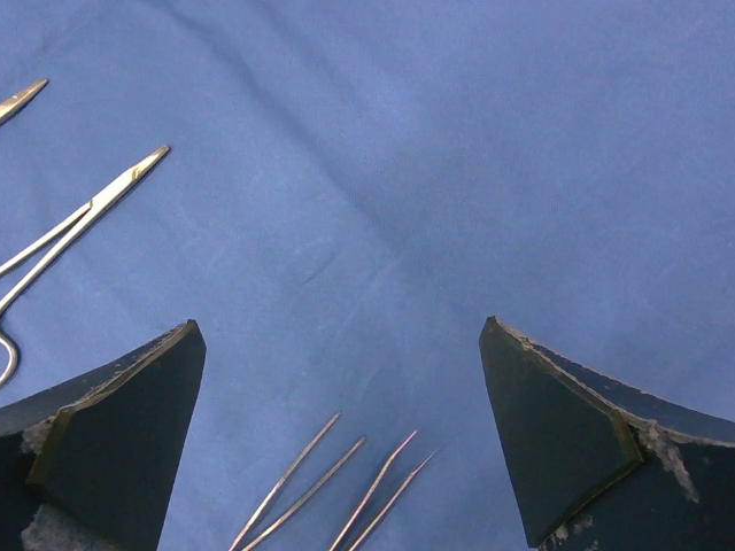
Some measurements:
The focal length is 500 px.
Question: How far is pixel <368, 147> from where the picture was taken in cm? Format: JSON
Answer: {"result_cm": 23.2}

Question: Find the distance between pixel <484, 64> and the camera. Give it in cm. Format: JSON
Answer: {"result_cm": 23.9}

Question: quick q: pixel <440, 501> under 10 cm from the cam? Format: JSON
Answer: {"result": false}

Question: Pixel <193, 271> — depth in cm? Format: JSON
Answer: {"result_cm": 22.2}

Question: If I'm looking through this camera, how far away is pixel <155, 141> in cm? Format: JSON
Answer: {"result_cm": 23.0}

Question: Find the distance between pixel <337, 375> and the camera. Give it in cm. Format: JSON
Answer: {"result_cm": 21.7}

Question: Tell me the distance from the viewpoint to pixel <402, 414>. Give it in cm. Format: JSON
Answer: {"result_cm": 21.6}

